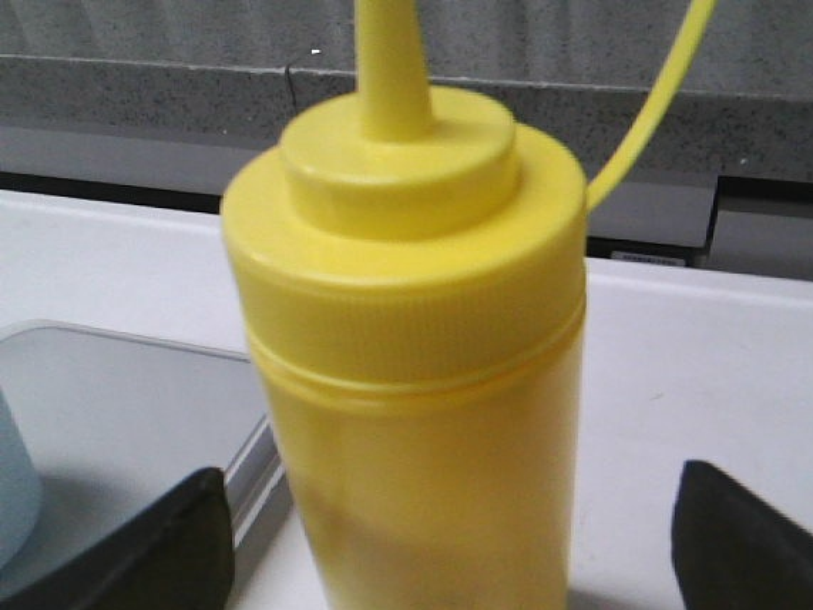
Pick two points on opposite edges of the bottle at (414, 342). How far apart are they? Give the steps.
Actual size ≈ 5.5 cm
Edge pixels: (249, 342), (580, 342)
Size in the image = 580 - 249 = 331 px
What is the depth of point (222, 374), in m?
0.28
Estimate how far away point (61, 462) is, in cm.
24.2
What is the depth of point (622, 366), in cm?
31.7
